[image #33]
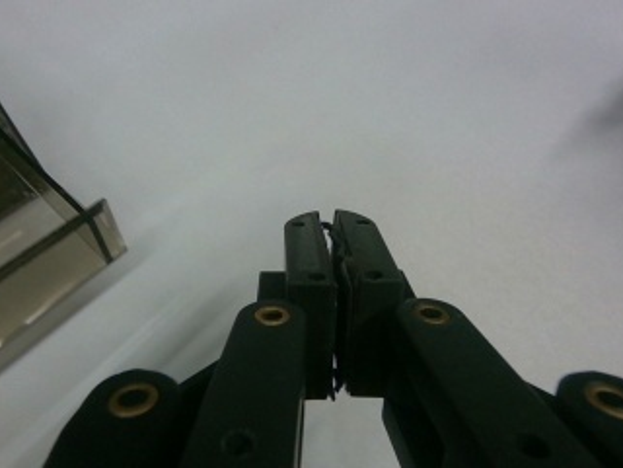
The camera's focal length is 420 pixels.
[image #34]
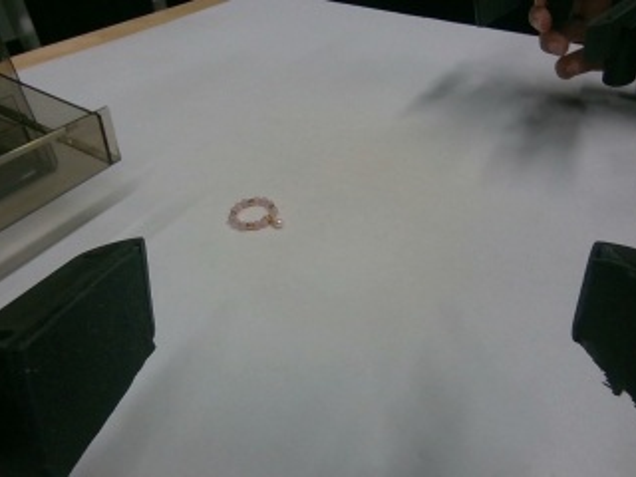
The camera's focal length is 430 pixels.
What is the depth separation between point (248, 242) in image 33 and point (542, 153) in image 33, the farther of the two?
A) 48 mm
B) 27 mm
A
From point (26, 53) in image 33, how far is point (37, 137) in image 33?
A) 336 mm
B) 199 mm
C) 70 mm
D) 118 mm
C
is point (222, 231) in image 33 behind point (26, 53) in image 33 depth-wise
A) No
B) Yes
A
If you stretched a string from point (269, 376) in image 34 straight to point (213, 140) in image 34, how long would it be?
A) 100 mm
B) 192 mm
B
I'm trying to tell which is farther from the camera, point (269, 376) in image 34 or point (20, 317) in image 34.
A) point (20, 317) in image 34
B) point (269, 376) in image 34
B
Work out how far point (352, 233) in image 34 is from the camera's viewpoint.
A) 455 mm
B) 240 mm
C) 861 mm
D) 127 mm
B
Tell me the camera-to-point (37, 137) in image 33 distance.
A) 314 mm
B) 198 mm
B
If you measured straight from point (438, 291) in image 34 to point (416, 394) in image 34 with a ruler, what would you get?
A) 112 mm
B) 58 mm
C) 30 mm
B
